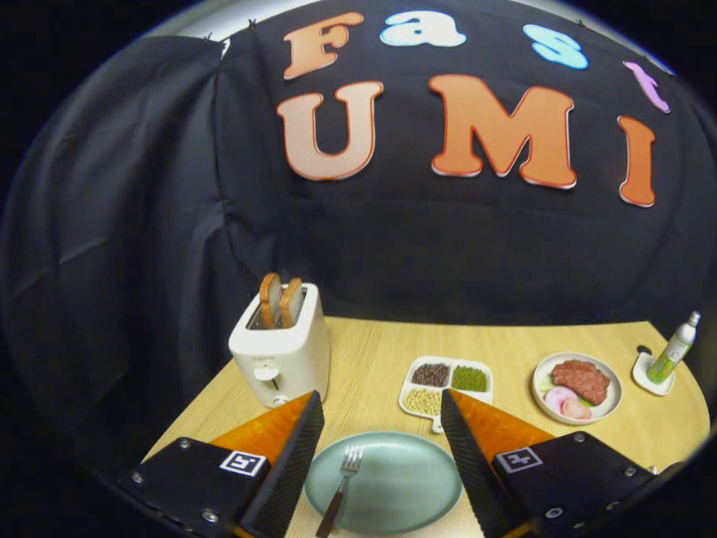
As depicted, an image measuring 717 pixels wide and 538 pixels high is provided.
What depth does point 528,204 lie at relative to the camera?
515mm

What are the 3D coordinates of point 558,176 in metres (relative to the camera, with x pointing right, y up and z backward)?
(0.454, 0.258, -0.457)

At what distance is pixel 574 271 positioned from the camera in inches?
20.95

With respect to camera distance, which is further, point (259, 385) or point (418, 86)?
point (418, 86)

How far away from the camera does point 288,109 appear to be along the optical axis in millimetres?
597

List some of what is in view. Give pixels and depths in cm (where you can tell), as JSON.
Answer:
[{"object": "bottle", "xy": [674, 349]}, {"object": "white toaster", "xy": [281, 351], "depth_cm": 32.2}, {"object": "divided dish", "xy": [444, 384]}, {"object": "meat plate", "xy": [577, 388], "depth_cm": 30.2}, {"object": "fork", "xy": [341, 489]}]

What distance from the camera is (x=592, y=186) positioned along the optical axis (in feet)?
1.398

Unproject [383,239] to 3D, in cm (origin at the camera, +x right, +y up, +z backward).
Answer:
(6.4, 8.8, -68.6)

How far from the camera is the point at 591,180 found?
0.421 m

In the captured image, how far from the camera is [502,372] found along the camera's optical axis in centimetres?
42.7

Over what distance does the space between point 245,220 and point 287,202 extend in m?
0.169

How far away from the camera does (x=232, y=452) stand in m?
0.066

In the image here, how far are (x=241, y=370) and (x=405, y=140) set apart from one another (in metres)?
0.620

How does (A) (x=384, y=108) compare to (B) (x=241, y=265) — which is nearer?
(A) (x=384, y=108)

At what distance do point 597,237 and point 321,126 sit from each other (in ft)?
2.564

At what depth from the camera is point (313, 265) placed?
80.5 centimetres

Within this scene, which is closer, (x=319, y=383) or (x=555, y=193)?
(x=319, y=383)

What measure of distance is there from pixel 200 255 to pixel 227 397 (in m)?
0.527
